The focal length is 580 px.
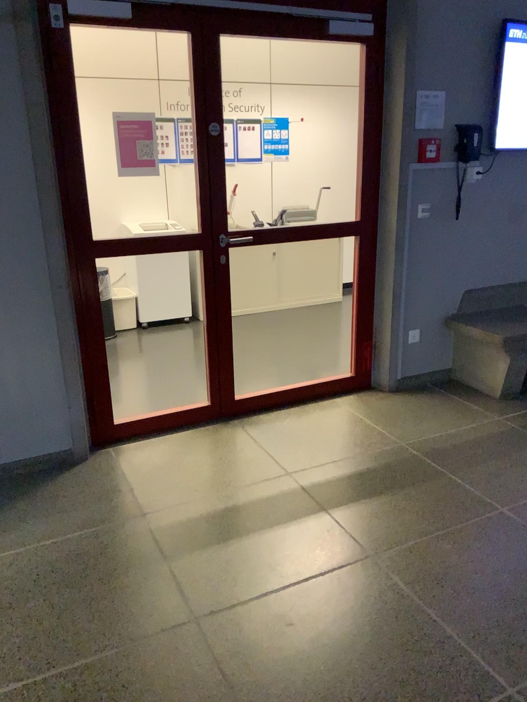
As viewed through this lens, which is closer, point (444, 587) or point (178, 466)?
point (444, 587)

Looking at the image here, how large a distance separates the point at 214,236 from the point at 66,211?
770mm

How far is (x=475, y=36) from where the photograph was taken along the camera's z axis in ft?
11.0

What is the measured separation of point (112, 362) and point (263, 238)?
129 centimetres

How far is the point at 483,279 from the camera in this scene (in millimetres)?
3947

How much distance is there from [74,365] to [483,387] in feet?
8.12

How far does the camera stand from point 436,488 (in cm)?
269

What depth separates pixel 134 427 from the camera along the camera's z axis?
3234 mm

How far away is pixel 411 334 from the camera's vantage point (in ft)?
12.5

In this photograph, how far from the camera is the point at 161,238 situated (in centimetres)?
301

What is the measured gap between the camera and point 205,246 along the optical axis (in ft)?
10.3

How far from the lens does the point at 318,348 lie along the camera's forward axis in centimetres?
473

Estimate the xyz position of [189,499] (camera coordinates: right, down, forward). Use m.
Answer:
(-0.33, 0.71, 2.64)

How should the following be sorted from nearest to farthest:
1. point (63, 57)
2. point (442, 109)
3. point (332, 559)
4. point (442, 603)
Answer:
point (442, 603) → point (332, 559) → point (63, 57) → point (442, 109)

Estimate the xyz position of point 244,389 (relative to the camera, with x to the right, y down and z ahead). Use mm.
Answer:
(-118, 301, 3789)

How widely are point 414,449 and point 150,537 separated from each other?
1443 mm

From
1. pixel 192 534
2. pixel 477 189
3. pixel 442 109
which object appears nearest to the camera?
pixel 192 534

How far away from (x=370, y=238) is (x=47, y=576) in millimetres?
2523

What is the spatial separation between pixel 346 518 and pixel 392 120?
2.21m

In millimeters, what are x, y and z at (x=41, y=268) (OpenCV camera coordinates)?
(-1028, -347, 2701)

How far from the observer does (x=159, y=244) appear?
9.90 ft

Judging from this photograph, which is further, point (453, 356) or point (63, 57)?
point (453, 356)

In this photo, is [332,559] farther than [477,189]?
No
